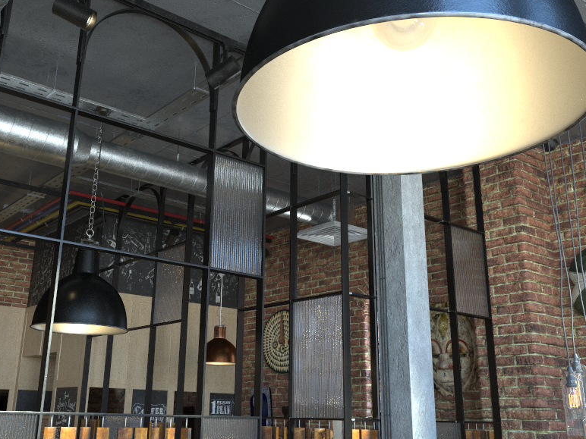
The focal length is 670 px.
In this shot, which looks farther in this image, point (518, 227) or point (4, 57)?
point (518, 227)

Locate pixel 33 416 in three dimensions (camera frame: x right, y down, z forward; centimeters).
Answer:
(-97, 74, 247)

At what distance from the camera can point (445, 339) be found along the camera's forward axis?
203 inches

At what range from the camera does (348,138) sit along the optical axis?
49.4 inches

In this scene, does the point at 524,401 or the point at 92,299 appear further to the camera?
the point at 524,401

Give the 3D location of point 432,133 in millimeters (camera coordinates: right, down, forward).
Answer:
(257, -160, 1250)

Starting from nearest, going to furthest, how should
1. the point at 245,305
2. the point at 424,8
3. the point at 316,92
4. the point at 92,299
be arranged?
the point at 424,8 → the point at 316,92 → the point at 92,299 → the point at 245,305

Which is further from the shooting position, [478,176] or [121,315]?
[478,176]

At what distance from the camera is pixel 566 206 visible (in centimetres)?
474

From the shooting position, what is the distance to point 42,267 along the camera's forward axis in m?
7.27

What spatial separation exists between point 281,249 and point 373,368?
3299 mm

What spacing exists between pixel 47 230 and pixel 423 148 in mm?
6672

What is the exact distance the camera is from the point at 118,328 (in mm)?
3839

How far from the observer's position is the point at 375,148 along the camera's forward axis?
4.14 feet

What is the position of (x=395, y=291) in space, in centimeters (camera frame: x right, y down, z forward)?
(57, 40, 376)

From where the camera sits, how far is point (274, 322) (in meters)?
6.77

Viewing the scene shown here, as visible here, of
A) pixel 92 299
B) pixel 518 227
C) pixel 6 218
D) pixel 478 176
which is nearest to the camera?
pixel 92 299

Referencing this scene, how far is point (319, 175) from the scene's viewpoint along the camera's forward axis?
18.1 feet

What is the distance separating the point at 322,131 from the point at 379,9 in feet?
1.53

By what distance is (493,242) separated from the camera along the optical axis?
15.4 feet

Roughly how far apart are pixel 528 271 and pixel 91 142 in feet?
9.69

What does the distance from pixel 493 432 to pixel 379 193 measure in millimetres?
1767

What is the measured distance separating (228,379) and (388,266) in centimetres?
364
